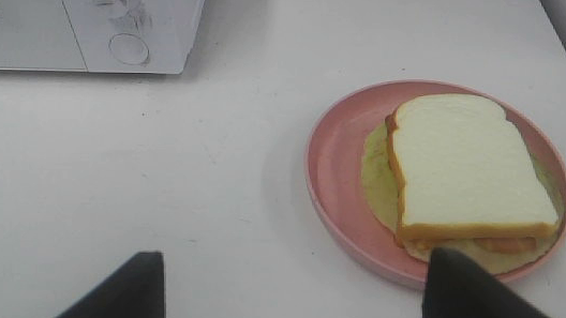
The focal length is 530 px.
Q: I need the sandwich at <466, 165> lined up with the gripper without moving the gripper. Should I move it left or right, as it appears in the image?
A: Left.
Q: On the image's horizontal axis, does the pink plate at <322, 142> fall left or right of the sandwich at <466, 165>?
A: Left.
